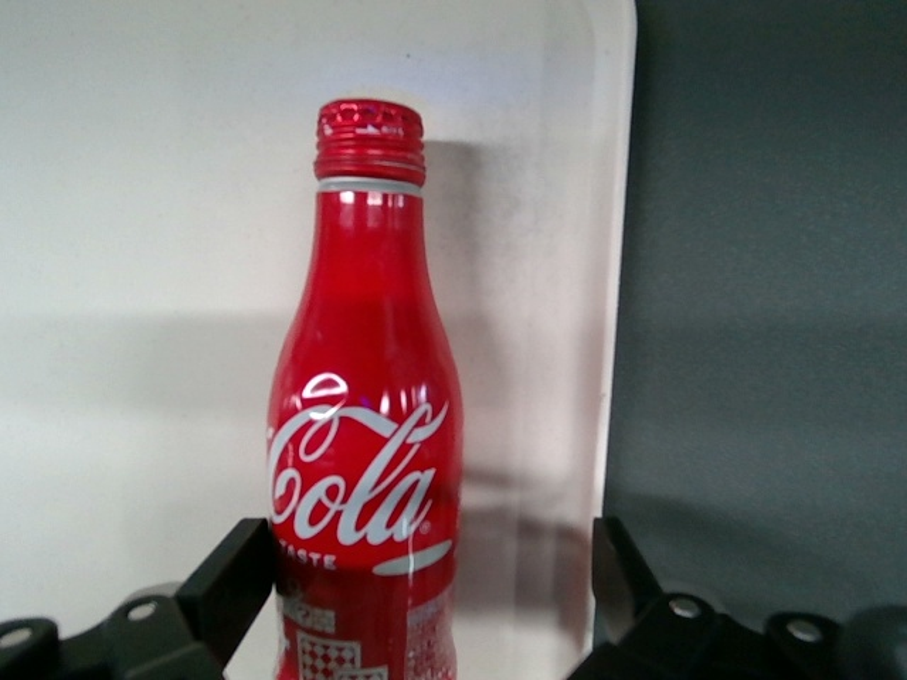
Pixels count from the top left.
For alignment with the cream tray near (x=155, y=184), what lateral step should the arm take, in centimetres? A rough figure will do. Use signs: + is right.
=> -10
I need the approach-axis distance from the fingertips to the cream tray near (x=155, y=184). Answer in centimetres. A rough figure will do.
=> 5
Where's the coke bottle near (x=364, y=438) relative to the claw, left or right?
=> left
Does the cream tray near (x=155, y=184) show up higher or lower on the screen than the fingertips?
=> higher
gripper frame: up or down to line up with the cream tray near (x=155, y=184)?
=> up
